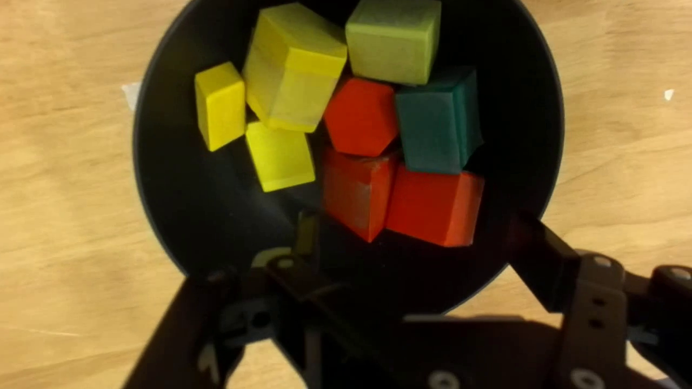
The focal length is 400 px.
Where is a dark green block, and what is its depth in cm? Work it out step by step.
Pixel: (429, 129)
Edges: (434, 73), (444, 173)
Apparent span = sqrt((444 - 434)^2 + (173 - 73)^2) = 100 px
Actual span ≈ 4.4 cm
Depth = focal length * actual span / apparent span = 400 * 4.4 / 100 = 17.6 cm
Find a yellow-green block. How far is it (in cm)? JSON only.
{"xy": [392, 51], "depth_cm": 16.0}
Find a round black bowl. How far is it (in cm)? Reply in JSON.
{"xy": [216, 199], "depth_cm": 19.9}
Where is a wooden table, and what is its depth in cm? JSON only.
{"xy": [71, 206], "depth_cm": 22.2}
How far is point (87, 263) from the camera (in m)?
0.238
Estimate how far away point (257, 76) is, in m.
0.162
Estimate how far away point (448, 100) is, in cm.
16.1
